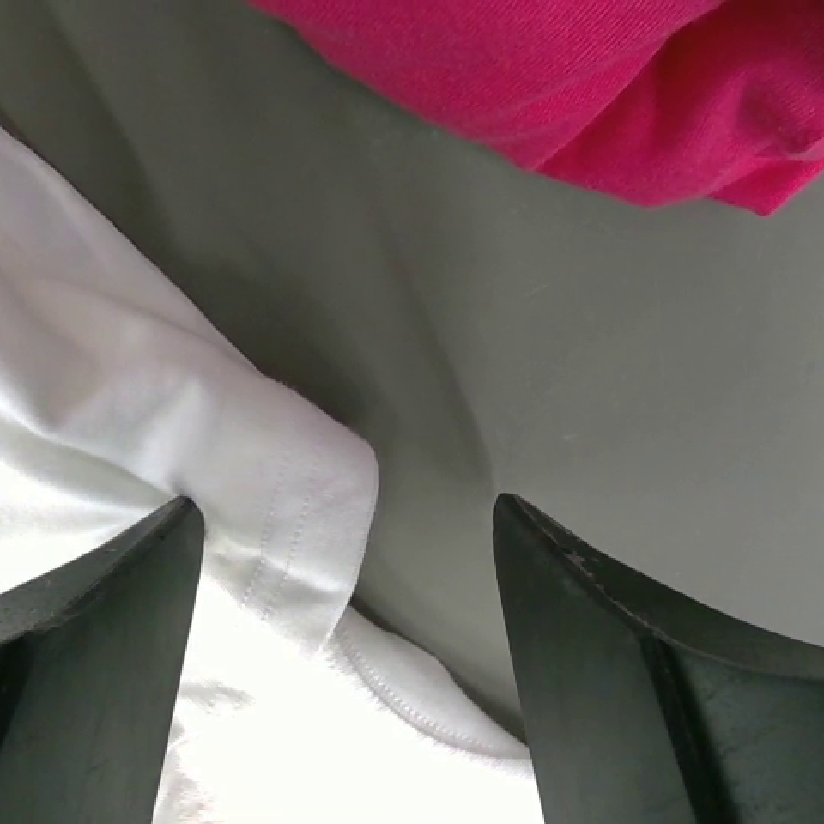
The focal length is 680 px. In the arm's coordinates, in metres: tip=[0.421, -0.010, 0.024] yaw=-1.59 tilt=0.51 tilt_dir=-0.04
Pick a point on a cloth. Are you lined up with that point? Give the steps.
Cloth: pixel (642, 102)
Where the gripper would land: (348, 508)
Gap right in the image ≈ 0.042 m
Gap up in the image ≈ 0.081 m
Image right, in the arm's axes = (cos(yaw), sin(yaw)) = (cos(-1.59), sin(-1.59)) = (-0.019, -1.000)
Image up, in the arm's axes = (-sin(yaw), cos(yaw)) = (1.000, -0.019)
Move = gap right · image right + gap up · image up = 0.042 · (-0.019, -1.000) + 0.081 · (1.000, -0.019) = (0.080, -0.044) m
Target = tip + move = (0.421, -0.010) + (0.080, -0.044) = (0.501, -0.054) m
Length of the move = √(0.080² + (-0.044)²) = 0.091 m
Lined up (within 0.02 m)? 0.091 ≥ 0.02, so no
